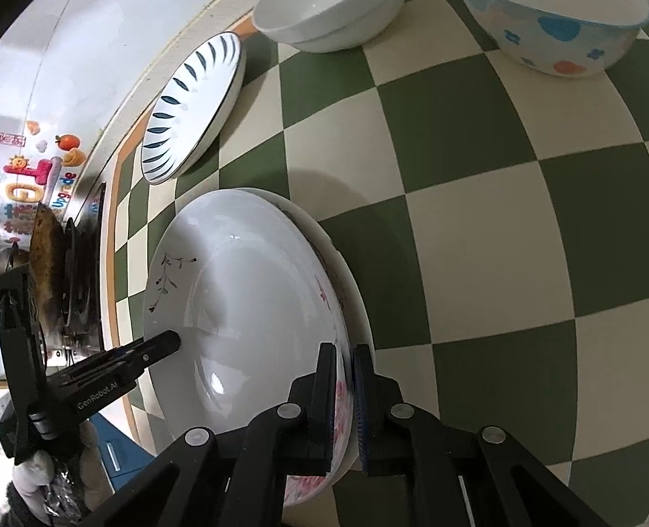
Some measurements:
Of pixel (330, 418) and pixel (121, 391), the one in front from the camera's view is pixel (330, 418).
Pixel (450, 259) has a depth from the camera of 135mm.
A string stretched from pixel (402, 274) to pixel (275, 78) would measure 192mm.
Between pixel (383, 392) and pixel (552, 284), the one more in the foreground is pixel (383, 392).
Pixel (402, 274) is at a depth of 148mm.
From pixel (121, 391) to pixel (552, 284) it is 244mm.
